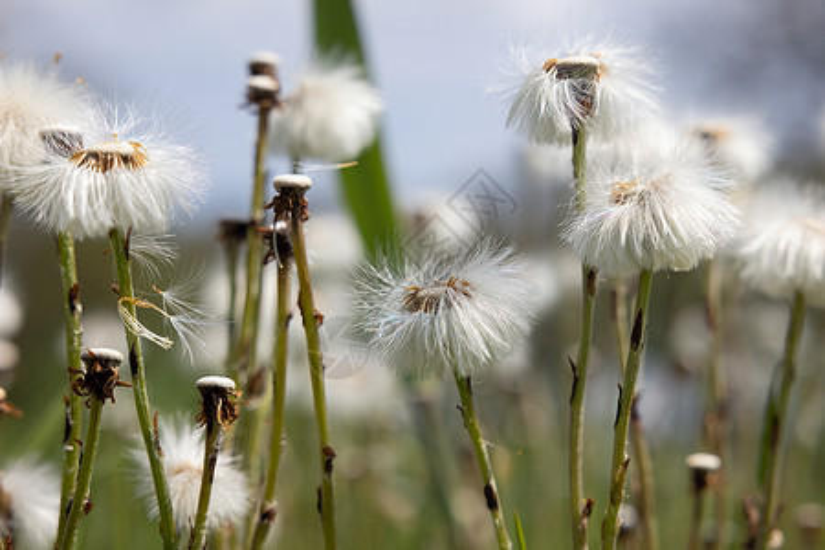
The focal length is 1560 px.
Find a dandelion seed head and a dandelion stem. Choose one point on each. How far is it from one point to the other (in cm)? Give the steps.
Dandelion seed head: at (446, 308), depth ≈ 33.2 cm
Dandelion stem: at (72, 373), depth ≈ 31.4 cm
Difference across the image ≈ 7.7 cm
Depth difference = 33.2 − 31.4 = 1.8 cm
Straight-line distance = √(difference across the image² + depth difference²) = √(7.7² + 1.8²) = 7.9 cm
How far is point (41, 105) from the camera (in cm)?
36.5
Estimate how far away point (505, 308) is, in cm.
33.2
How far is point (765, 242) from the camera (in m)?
0.409
